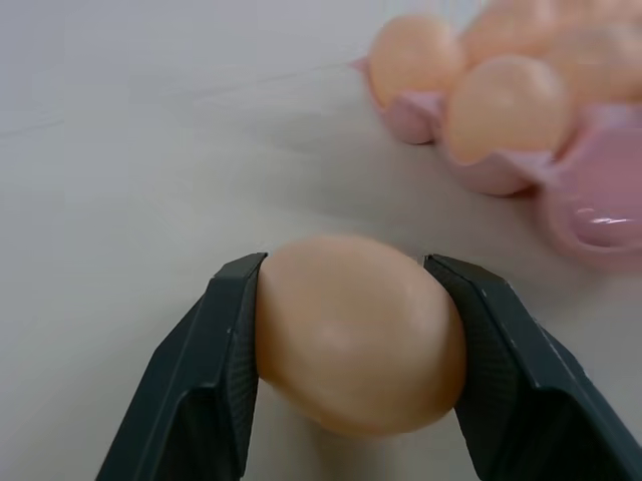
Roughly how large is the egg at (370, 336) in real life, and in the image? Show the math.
True span ~ 4.0 cm
Edge pixels: (256, 336), (463, 336)
Span in pixels = 463 - 256 = 207 px
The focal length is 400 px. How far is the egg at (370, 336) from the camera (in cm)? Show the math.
Distance from the camera = focal length * true span / span in pixels = 400 * 4.0 / 207 = 7.7 cm
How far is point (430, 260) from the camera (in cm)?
9.7
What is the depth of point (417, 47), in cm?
14.4
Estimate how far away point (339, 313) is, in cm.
7.3
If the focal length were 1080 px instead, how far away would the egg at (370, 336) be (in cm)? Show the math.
Distance from the camera = focal length * true span / span in pixels = 1080 * 4.0 / 207 = 20.9 cm
